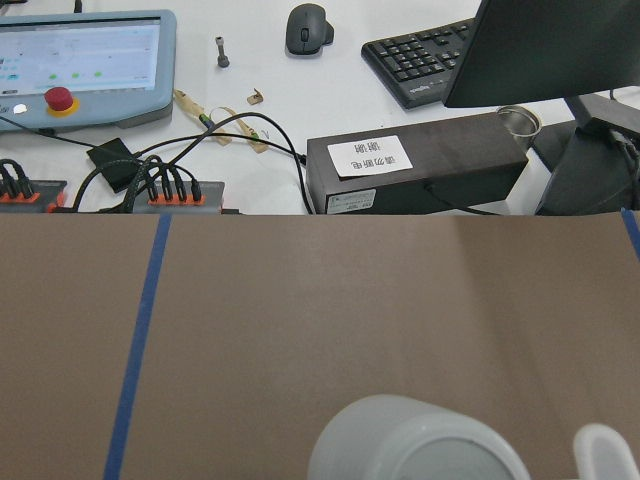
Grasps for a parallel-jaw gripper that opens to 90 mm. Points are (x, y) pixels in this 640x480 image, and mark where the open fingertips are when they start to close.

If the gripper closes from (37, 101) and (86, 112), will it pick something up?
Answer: Yes

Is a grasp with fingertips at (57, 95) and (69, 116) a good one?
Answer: Yes

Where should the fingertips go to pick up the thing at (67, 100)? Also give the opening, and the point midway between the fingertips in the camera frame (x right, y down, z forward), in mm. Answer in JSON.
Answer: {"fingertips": [[33, 115], [91, 95]], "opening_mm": 69, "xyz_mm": [-309, -160, 552]}

